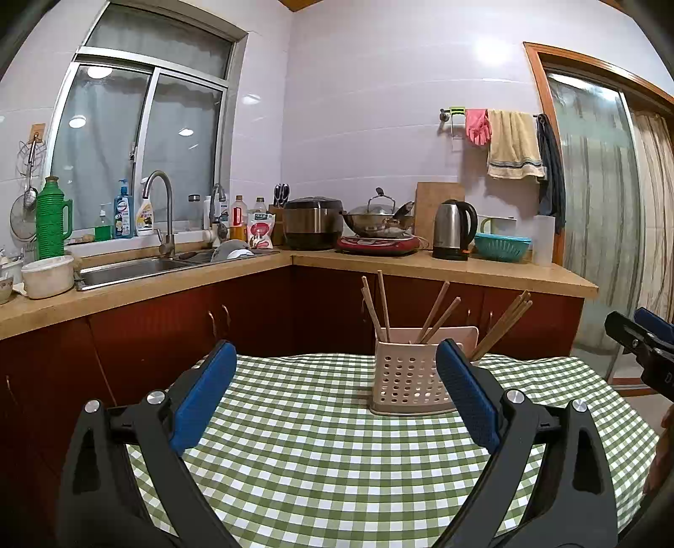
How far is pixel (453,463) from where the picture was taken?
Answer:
270 millimetres
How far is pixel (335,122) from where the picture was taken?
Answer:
1442 millimetres
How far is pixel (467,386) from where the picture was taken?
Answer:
83 millimetres
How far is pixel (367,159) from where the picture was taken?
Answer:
1389 millimetres
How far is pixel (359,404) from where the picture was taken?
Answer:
431 millimetres
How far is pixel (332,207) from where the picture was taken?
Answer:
1161 millimetres
